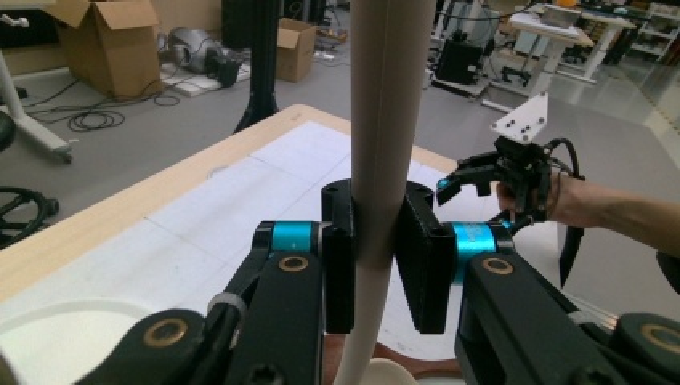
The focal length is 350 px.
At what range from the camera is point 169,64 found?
233.0 centimetres

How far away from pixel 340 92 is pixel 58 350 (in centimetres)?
255.0

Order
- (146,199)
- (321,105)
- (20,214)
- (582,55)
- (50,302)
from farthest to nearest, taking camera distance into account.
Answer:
(582,55) > (321,105) > (20,214) > (146,199) > (50,302)

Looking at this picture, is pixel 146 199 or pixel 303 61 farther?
pixel 303 61

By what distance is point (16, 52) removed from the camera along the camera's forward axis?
1.984 metres

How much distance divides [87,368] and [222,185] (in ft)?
0.925

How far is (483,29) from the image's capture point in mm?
3013

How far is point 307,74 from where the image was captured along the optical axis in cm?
285.3

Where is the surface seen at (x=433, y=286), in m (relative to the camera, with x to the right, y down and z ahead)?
(0.022, 0.022, 0.080)

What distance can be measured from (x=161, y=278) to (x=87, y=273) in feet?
0.238

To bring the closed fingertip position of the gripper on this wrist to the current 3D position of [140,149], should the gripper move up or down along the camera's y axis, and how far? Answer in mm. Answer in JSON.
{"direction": "up", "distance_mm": 207}

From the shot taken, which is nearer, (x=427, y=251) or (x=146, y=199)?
(x=427, y=251)

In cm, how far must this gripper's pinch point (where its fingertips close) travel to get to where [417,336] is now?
30.2

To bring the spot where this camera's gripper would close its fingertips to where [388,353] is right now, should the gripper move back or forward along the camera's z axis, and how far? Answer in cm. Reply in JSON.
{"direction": "forward", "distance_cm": 21.9}

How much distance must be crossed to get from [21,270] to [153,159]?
135.7 centimetres

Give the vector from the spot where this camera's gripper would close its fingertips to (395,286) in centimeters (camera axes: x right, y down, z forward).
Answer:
(5.6, 10.5, 30.4)

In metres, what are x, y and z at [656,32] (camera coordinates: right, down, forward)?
(4.455, -2.245, 4.883)

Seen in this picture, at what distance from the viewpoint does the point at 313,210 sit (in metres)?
0.503

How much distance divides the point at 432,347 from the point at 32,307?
0.386 meters

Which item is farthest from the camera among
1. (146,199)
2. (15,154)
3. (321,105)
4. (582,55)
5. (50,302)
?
(582,55)

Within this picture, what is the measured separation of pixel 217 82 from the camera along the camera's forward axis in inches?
92.46

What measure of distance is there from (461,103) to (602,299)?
1933 millimetres

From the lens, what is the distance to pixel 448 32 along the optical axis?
320.6 centimetres

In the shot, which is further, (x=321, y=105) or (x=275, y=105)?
(x=321, y=105)

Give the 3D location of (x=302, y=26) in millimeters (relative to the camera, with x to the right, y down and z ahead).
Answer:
(-295, -1284, 2688)

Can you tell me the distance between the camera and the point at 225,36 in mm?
3010

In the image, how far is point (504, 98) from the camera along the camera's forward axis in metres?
3.224
